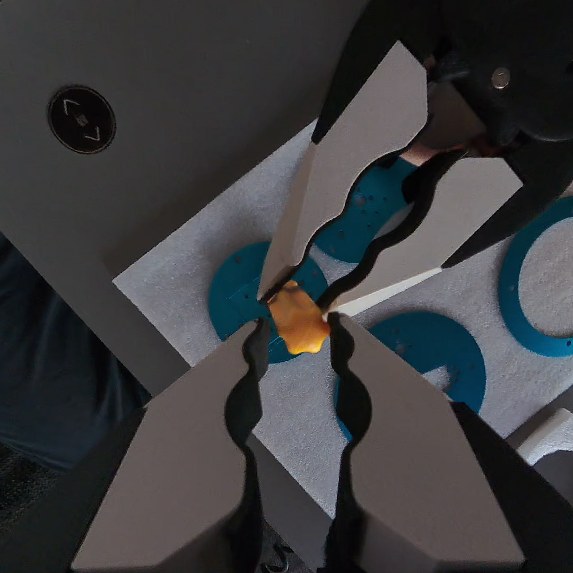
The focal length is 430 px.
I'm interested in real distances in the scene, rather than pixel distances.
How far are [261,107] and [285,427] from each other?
20.8cm

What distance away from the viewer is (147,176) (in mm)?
274

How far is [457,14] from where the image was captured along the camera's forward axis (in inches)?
5.84

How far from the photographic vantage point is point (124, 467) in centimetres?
7.6

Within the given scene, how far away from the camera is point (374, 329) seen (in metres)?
0.298

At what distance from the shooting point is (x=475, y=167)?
0.529 feet

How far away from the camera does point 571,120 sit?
15.3 centimetres

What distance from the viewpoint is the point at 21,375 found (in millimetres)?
401

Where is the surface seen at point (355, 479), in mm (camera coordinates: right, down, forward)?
(13, 35, 71)

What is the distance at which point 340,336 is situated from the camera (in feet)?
0.397

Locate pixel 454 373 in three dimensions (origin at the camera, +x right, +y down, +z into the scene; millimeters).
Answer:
(128, 69, 311)

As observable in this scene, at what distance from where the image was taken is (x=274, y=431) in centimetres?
29.4

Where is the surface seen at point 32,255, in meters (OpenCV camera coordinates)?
(-0.149, -0.014, 0.266)
